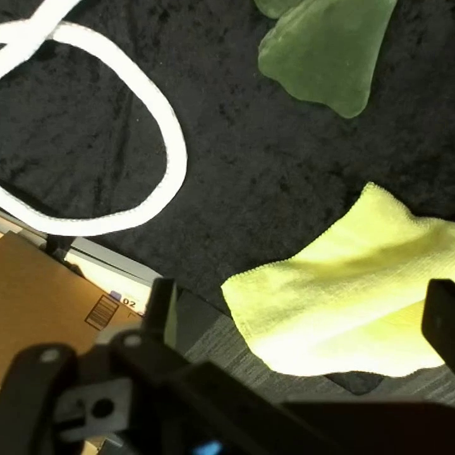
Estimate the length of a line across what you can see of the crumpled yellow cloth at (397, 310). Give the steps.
Actual size ≈ 12.1 cm
Endpoints: (354, 202), (421, 369)
Apparent size = √((421 − 354)² + (369 − 202)²) = 180 px
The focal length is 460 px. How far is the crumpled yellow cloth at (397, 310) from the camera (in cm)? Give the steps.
Depth = focal length × actual size / apparent size = 460 × 12.1 / 180 = 30.9 cm
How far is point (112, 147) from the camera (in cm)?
33.5
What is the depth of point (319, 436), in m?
0.075
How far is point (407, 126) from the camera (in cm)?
28.4
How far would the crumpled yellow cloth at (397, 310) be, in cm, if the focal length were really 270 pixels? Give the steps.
Depth = focal length × actual size / apparent size = 270 × 12.1 / 180 = 18.1 cm
